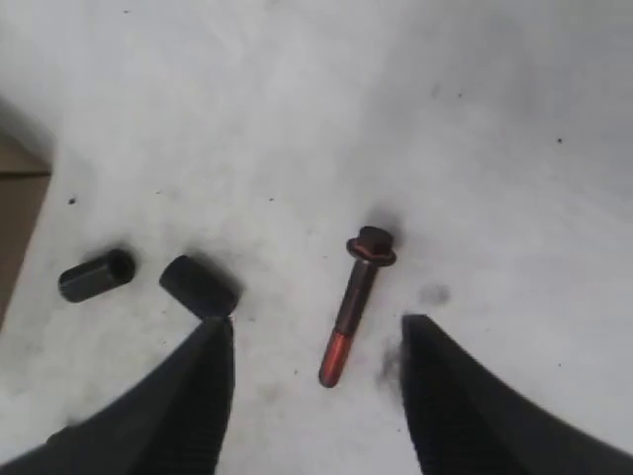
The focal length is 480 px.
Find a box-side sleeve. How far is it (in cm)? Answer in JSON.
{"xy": [96, 274], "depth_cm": 22.4}
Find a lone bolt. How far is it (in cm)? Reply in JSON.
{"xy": [359, 302], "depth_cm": 19.1}
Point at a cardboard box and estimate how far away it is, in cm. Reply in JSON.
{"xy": [15, 227], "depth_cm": 25.0}
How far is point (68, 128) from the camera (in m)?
0.237
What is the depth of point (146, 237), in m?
0.234
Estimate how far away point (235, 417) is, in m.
0.237
